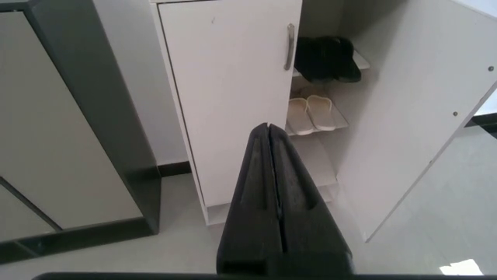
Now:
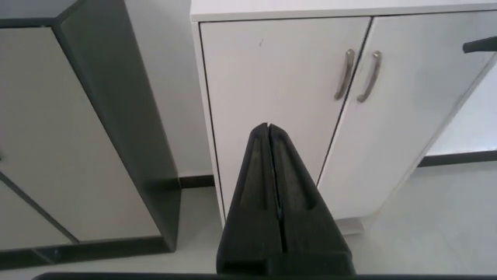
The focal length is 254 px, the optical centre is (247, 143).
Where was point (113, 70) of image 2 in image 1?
[84, 56]
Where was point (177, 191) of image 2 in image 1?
[157, 179]
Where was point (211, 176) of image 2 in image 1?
[187, 162]
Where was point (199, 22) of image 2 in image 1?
[158, 4]
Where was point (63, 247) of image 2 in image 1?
[46, 237]
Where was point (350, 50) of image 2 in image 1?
[290, 25]
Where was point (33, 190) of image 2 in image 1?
[15, 175]
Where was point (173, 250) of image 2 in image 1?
[156, 232]
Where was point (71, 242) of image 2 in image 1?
[54, 230]
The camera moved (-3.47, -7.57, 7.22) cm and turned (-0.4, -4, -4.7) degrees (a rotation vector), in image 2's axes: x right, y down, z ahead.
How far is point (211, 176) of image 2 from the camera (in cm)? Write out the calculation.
Same point in image 1: (187, 162)
Lens distortion: small
Without the rotation = (187, 162) rotated by (0.4, 4, 4.7) degrees = (204, 156)
Disparity in y = 156 − 176 = -20 px
Pixels from centre = 156 − 143 = 13 px
Depth = (focal length × move down − pixels from centre × move ahead) ÷ disparity = (254 × (-7.57) − 13 × 7.22) ÷ (-20) = (-1922.78 − 93.86) ÷ (-20) = -2016.64 ÷ (-20) = 100.8 cm
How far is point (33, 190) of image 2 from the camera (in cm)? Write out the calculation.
Same point in image 1: (15, 175)
Lens distortion: small
Without the rotation = (15, 175) rotated by (0.4, 4, 4.7) degrees = (44, 154)
Disparity in y = 154 − 190 = -36 px
Pixels from centre = 154 − 143 = 11 px
Depth = (focal length × move down − pixels from centre × move ahead) ÷ disparity = (254 × (-7.57) − 11 × 7.22) ÷ (-36) = (-1922.78 − 79.42) ÷ (-36) = -2002.2 ÷ (-36) = 55.6 cm
